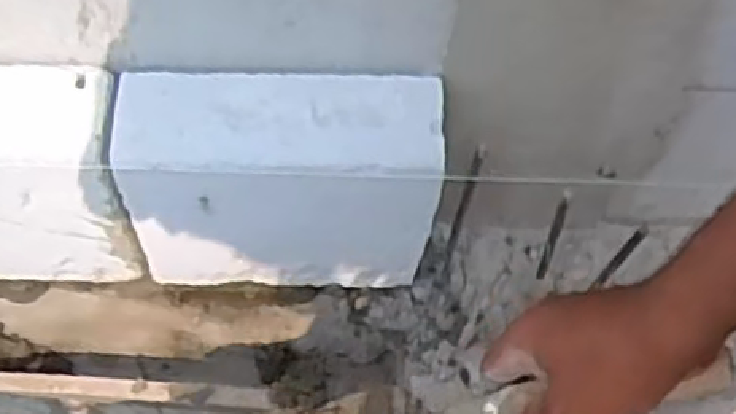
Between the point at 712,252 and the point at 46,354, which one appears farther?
the point at 46,354

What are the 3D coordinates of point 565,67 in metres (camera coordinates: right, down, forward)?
(0.134, -0.094, 0.669)

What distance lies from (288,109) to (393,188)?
3.51 inches

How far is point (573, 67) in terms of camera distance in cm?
67.0

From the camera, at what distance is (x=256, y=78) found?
0.674 meters

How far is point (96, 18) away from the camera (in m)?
0.644

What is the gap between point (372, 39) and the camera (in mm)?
656

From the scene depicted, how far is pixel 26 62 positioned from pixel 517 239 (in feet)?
1.418

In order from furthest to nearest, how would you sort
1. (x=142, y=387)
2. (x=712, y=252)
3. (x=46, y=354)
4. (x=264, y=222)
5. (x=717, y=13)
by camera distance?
(x=46, y=354) → (x=142, y=387) → (x=264, y=222) → (x=717, y=13) → (x=712, y=252)

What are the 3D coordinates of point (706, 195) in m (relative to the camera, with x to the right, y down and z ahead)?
(0.282, -0.010, 0.820)

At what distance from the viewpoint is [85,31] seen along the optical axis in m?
0.659

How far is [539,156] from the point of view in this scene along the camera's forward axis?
2.483 ft

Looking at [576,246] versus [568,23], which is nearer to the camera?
[568,23]

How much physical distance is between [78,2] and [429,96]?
9.43 inches

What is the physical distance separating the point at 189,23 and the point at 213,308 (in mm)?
309

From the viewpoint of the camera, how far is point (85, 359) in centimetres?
98.0

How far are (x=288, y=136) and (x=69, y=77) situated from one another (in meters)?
0.159

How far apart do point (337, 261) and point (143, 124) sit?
0.200 metres

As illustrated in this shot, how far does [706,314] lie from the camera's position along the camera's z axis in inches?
19.14

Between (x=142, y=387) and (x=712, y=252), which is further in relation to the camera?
(x=142, y=387)

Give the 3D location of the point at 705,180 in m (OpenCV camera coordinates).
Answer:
(0.272, -0.021, 0.797)

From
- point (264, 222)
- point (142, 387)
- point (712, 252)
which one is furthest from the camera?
point (142, 387)

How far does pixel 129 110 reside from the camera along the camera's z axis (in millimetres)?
658
